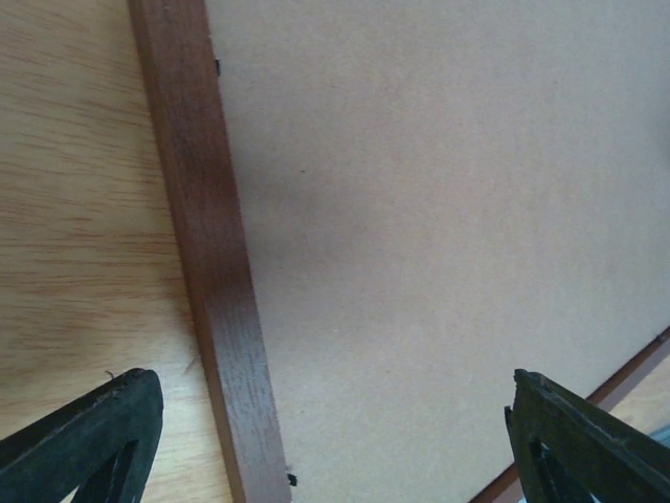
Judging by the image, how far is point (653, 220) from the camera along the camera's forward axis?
0.31 meters

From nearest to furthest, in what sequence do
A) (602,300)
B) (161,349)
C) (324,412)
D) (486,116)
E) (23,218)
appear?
(23,218), (161,349), (324,412), (486,116), (602,300)

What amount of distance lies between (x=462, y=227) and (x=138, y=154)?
0.14 metres

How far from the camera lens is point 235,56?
12.0cm

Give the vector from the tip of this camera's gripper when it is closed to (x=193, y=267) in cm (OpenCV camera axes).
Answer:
(-3.9, -2.9, 1.7)

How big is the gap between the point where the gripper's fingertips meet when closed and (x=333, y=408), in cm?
6.5

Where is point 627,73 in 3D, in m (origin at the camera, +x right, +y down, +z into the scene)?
(0.190, -0.112, 0.261)

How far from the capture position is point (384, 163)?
156 millimetres

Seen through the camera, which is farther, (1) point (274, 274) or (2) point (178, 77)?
(1) point (274, 274)

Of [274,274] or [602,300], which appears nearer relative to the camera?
[274,274]

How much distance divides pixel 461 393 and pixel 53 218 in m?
0.18

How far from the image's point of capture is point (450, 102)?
0.17 m

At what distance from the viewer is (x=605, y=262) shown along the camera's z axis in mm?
274

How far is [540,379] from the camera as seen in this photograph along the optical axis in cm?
8.5

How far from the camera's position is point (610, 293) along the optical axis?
0.29 meters

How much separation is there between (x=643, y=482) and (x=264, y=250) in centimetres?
10.5

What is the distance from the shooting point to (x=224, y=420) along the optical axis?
12.3cm

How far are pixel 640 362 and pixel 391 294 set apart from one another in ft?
0.92

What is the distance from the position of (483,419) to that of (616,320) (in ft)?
0.52

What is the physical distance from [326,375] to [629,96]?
10.70 inches

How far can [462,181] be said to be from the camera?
0.18 m

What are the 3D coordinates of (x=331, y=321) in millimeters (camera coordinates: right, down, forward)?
(0, 27, 150)

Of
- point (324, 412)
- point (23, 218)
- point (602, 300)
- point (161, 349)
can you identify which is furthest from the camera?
point (602, 300)

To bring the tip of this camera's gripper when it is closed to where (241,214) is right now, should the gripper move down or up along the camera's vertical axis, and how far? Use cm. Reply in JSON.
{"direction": "up", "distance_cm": 4.4}

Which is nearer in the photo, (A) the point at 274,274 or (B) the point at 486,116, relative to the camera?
(A) the point at 274,274

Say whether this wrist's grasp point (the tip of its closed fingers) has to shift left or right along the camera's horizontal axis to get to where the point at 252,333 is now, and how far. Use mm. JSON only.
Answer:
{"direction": "left", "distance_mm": 25}

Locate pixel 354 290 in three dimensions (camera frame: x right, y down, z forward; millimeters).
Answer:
(9, 16, 154)
